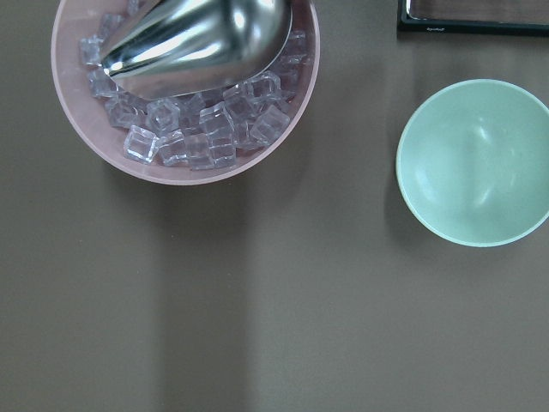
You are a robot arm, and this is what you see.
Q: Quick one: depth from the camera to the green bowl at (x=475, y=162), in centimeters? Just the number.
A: 37.1
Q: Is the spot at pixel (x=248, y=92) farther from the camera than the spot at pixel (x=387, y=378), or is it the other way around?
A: spot at pixel (x=387, y=378)
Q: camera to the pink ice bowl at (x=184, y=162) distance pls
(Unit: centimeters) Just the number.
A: 34.1
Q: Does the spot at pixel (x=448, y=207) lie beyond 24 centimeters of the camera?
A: yes
